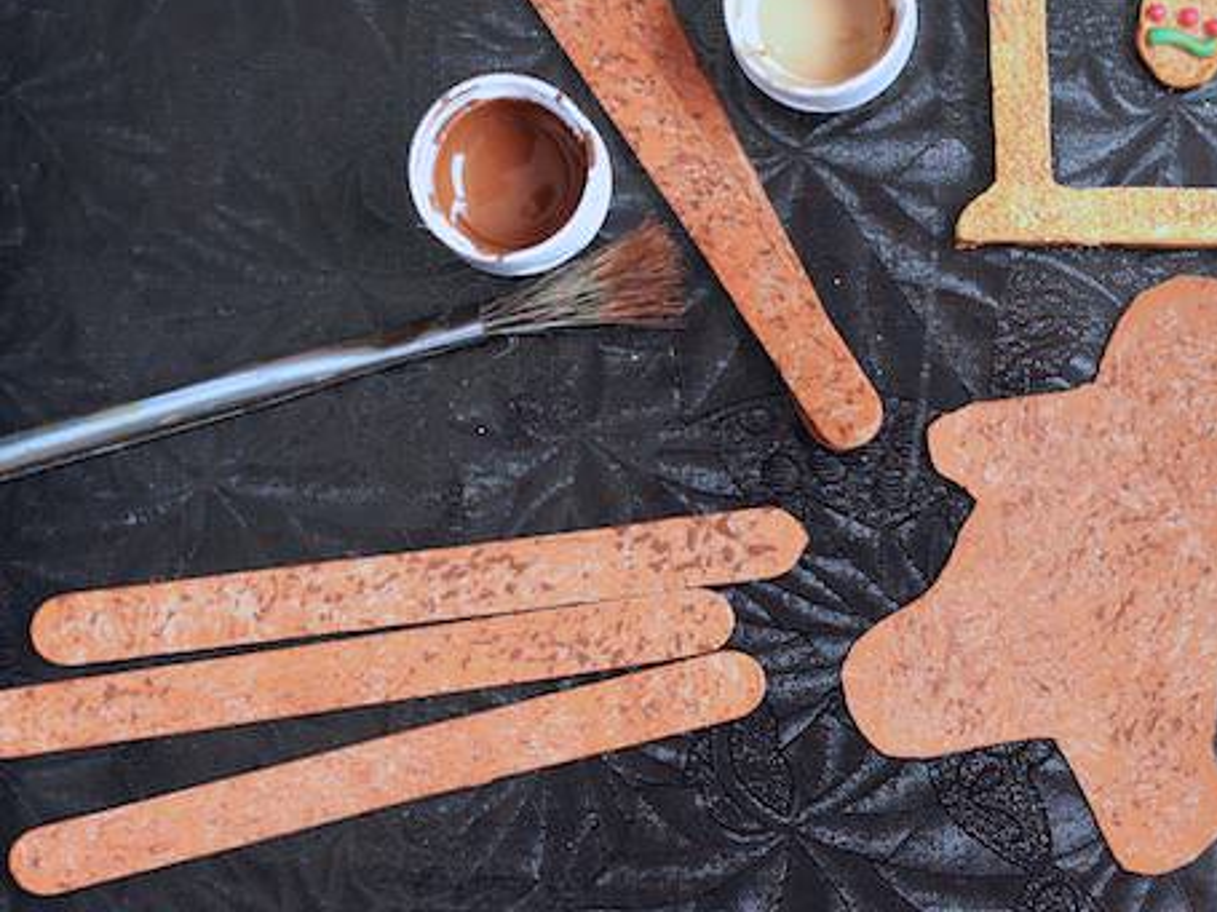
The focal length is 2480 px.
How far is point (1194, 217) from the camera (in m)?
0.360
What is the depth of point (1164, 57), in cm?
36.4
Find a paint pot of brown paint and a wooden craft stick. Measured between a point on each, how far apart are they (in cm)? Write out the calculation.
Paint pot of brown paint: pixel (509, 175), depth ≈ 35.7 cm
Wooden craft stick: pixel (418, 589), depth ≈ 35.4 cm
Gap in the image plane ≈ 6.1 cm
Depth gap = 35.7 - 35.4 = 0.3 cm
Total distance = √(gap in the image plane² + depth gap²) = √(6.1² + 0.3²) = 6.1 cm
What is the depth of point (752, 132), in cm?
36.4
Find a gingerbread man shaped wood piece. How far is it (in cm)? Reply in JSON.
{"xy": [1105, 573], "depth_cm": 35.6}
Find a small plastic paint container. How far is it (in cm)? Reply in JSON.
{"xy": [822, 9], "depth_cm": 36.1}
